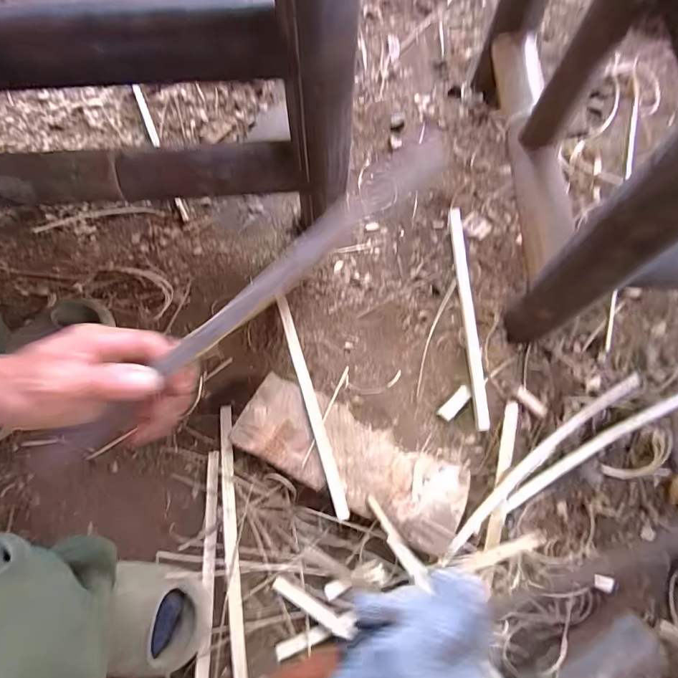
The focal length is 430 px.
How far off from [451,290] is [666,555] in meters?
0.433

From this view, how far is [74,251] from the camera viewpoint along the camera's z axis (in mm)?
654

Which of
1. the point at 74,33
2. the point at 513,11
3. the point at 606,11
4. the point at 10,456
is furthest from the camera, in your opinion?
the point at 513,11

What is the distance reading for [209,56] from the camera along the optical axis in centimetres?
38.1

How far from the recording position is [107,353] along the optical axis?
28.4 cm

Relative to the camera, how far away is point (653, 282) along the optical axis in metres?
0.484

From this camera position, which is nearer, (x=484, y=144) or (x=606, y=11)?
(x=606, y=11)

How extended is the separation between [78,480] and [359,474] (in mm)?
367

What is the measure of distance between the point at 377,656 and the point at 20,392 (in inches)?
10.64

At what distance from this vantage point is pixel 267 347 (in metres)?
0.609

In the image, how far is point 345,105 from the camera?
42.7 centimetres

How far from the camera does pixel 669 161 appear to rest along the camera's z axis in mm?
321

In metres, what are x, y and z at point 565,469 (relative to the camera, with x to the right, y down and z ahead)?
(0.296, 0.172, 0.573)

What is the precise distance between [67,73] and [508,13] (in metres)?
0.607

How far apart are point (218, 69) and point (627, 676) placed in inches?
29.01

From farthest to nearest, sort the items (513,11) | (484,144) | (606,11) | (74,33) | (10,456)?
(484,144)
(513,11)
(10,456)
(606,11)
(74,33)

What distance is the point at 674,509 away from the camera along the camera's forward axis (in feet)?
1.862

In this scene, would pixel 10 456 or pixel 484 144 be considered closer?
pixel 10 456

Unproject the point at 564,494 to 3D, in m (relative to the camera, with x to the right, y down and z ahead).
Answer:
(0.291, 0.202, 0.565)

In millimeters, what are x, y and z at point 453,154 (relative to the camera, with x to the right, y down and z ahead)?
(191, -310, 732)

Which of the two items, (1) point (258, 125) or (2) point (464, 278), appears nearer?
(2) point (464, 278)

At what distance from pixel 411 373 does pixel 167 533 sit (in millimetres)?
381

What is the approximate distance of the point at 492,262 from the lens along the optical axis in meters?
0.671
